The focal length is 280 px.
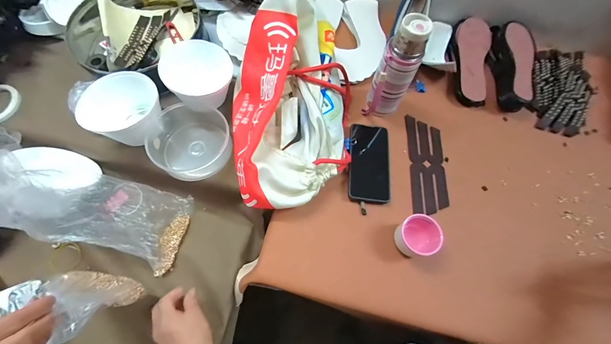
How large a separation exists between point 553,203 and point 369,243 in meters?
0.358

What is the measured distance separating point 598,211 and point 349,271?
48.0 cm

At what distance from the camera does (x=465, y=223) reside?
1.677 ft

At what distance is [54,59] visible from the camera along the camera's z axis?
2.002ft

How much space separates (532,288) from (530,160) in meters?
0.237

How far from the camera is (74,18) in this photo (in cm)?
55.4

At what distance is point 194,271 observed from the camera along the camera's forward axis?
1.640 ft

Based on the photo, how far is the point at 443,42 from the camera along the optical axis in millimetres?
670

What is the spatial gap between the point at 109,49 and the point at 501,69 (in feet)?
2.762

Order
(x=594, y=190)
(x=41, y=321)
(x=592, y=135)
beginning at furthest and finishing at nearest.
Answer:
(x=592, y=135) > (x=594, y=190) > (x=41, y=321)

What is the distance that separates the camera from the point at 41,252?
514 millimetres

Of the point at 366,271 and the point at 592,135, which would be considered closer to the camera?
the point at 366,271

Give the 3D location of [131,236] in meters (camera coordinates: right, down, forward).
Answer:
(-0.291, 0.107, 0.463)

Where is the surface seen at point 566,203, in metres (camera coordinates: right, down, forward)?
(0.484, 0.058, 0.514)

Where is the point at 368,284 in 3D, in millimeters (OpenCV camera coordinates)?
(105, 187, 462)

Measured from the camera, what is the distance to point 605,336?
42.0 cm

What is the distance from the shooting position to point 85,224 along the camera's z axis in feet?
1.401

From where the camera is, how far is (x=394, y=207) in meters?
0.506

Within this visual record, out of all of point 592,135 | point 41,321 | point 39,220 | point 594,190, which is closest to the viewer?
point 41,321

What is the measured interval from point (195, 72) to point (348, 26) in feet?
1.284

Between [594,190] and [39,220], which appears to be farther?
[594,190]

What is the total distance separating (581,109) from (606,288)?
37.6 cm
